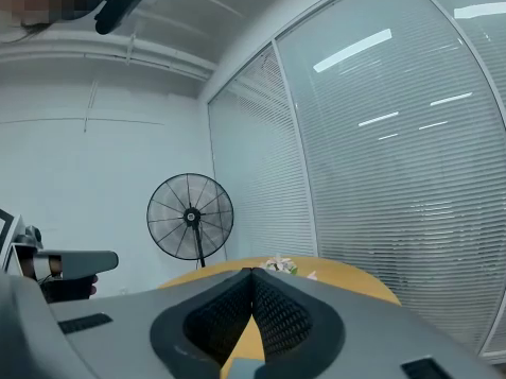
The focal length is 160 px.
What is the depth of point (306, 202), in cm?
98.3
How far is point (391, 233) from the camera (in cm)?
62.5
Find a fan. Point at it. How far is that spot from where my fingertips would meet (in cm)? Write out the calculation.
Where the fingertips would meet: pixel (241, 263), depth ≈ 10.7 cm
Fan: pixel (189, 216), depth ≈ 139.5 cm
Ahead = object depth - fingertip depth = 139.5 - 10.7 = 128.8 cm
Right of the fingertips ≈ -56.1 cm
Down from the fingertips ≈ 19.9 cm
Straight-line distance = sqrt(ahead^2 + right^2 + down^2) = sqrt(128.8^2 + (-56.1)^2 + 19.9^2) = 141.9 cm
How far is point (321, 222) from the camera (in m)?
0.91
